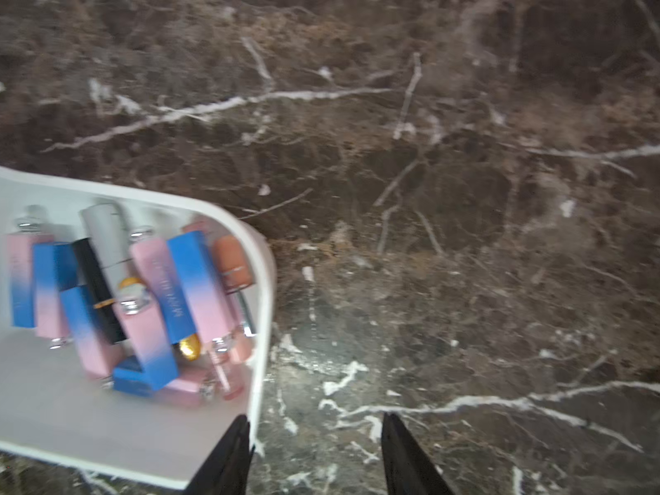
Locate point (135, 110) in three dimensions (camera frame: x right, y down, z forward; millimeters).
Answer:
(-150, -99, 206)

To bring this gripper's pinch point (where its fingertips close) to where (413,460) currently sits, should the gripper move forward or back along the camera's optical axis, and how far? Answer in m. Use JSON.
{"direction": "back", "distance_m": 0.025}

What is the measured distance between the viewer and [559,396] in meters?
0.221

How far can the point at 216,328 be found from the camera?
0.598 ft

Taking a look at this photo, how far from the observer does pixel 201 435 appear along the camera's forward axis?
19.1cm

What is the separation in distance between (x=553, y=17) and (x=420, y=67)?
0.089 metres

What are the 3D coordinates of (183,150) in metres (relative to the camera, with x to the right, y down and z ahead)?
(-0.114, -0.070, 0.208)

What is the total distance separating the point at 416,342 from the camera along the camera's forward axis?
0.219 metres

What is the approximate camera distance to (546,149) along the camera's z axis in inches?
7.97

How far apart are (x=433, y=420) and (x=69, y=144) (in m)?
0.356

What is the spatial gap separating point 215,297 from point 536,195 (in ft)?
0.764

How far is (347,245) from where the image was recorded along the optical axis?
0.212m

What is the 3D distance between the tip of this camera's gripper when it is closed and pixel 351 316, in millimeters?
125

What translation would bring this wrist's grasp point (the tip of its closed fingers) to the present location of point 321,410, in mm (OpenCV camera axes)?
(-3, 73, 132)

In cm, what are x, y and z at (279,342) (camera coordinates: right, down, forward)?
(-4.1, 7.1, 22.1)

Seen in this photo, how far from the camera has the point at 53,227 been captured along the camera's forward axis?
0.704ft

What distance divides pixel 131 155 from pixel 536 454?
0.385 metres

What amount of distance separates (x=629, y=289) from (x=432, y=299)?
0.137 metres

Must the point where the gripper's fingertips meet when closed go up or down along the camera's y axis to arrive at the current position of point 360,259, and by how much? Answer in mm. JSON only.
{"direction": "up", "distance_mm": 42}

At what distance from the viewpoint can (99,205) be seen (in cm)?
19.2

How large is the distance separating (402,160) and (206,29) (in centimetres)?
16.9

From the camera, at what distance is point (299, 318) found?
0.219 meters
